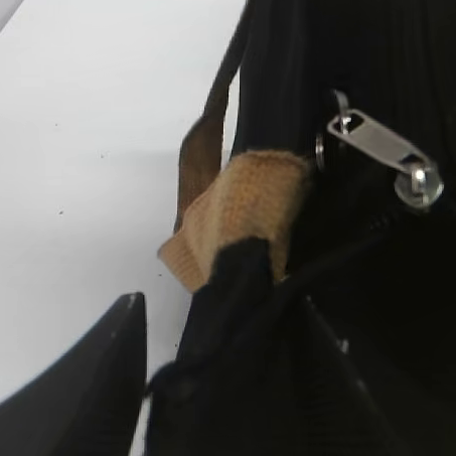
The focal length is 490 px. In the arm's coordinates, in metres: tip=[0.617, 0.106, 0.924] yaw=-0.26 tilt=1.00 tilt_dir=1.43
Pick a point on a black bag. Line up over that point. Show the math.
Black bag: at (291, 365)
Going straight down, the gripper lands at: (266, 439)
Error right in the picture ≈ 0.017 m
Error up in the picture ≈ -0.009 m (measured in the arm's xy plane; from this camera angle, the point appears above the landing spot)
Picture right, in the arm's axes = (cos(yaw), sin(yaw)) = (cos(-0.26), sin(-0.26)) = (0.966, -0.257)
Picture up, in the arm's axes = (-sin(yaw), cos(yaw)) = (0.257, 0.966)
Move = error right × picture right + error up × picture up = 0.017 × (0.966, -0.257) + (-0.009) × (0.257, 0.966) = (0.014, -0.013) m
Target = tip + move = (0.617, 0.106) + (0.014, -0.013) = (0.631, 0.093) m
Distance to move = √(0.014² + (-0.013)²) = 0.019 m
Lined up before the move (within 0.02 m)? 0.019 < 0.02, so yes
